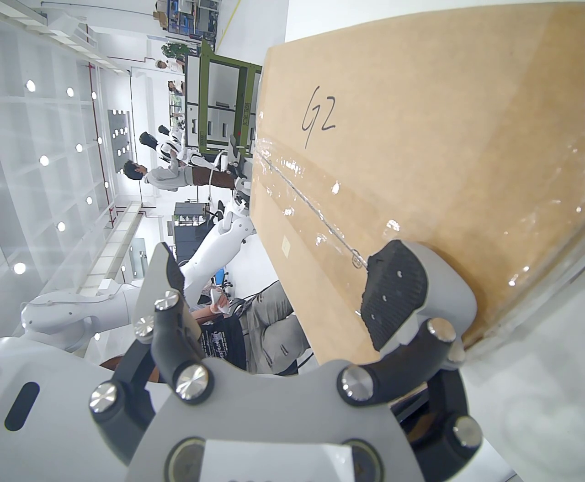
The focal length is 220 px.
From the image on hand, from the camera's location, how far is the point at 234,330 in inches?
41.48

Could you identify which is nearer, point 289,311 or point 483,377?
point 483,377

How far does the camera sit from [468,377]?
0.724 feet

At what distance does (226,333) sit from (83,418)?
78.9 centimetres

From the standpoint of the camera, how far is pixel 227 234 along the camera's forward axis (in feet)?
1.77

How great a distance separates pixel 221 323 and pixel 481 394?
1.05m

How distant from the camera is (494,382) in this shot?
196 mm

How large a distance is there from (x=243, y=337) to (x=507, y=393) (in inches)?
39.79

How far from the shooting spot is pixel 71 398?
0.30 metres

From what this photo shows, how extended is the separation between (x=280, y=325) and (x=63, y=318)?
754mm

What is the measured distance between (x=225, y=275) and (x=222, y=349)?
13.957 feet

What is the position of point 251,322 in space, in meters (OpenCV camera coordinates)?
(-0.157, 0.428, 1.060)

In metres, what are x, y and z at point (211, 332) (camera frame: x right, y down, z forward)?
(-0.347, 0.470, 1.043)

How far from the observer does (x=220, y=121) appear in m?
1.84

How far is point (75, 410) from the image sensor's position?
0.29 metres

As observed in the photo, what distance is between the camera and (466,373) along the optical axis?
0.22 meters

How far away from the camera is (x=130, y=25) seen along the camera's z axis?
14.181 feet

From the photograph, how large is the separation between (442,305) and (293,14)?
0.71 meters

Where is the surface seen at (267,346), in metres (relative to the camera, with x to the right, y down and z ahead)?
(-0.075, 0.505, 0.976)
